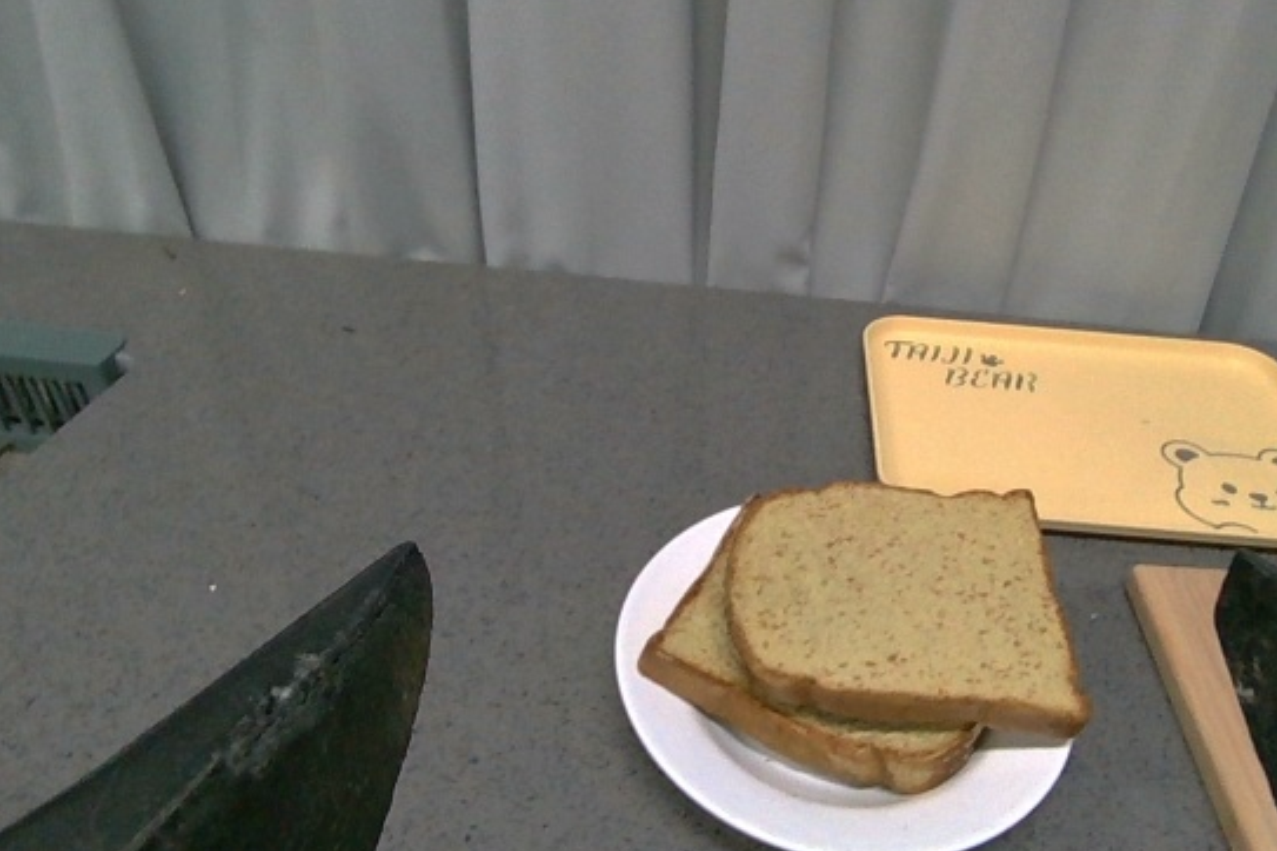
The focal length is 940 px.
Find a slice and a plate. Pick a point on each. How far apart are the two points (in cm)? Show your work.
Slice: pixel (885, 605), depth ≈ 38.7 cm
Plate: pixel (791, 807), depth ≈ 35.5 cm
Gap in the image plane ≈ 8.1 cm
Depth gap = 38.7 - 35.5 = 3.2 cm
Straight-line distance = √(gap in the image plane² + depth gap²) = √(8.1² + 3.2²) = 8.7 cm
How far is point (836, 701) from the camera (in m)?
0.363
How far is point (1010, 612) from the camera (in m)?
0.392
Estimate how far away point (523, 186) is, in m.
0.738
